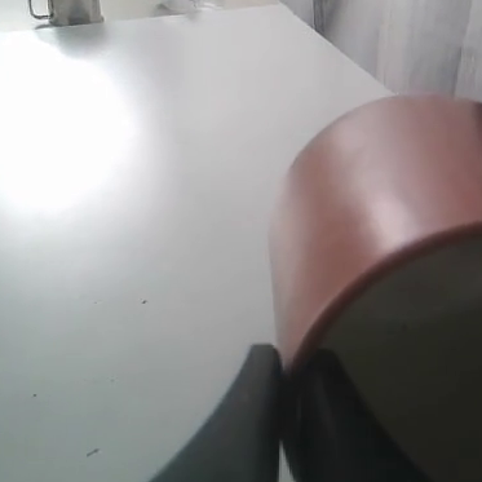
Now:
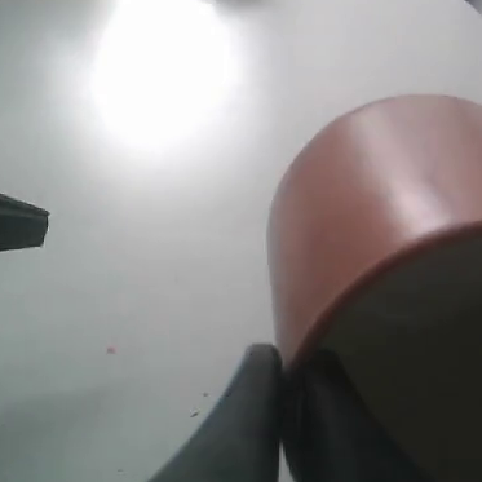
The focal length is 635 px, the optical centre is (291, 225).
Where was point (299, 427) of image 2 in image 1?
on the gripper
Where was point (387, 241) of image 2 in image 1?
moved
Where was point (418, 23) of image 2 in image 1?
[261, 49]
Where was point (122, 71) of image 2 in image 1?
out of view
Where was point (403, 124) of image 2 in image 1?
moved
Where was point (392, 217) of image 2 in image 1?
moved
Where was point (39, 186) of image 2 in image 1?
out of view
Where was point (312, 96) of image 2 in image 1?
[147, 122]
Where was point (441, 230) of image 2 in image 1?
moved
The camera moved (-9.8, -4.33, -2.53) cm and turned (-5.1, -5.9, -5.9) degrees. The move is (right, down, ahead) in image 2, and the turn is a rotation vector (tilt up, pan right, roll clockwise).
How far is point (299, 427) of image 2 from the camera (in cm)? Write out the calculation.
In image 1: it moves with the camera, so can't triangulate
Depth by eye: about 10.5 cm
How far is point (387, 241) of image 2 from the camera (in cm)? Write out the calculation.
In image 1: it moved, so can't triangulate
Depth by eye: about 10.1 cm
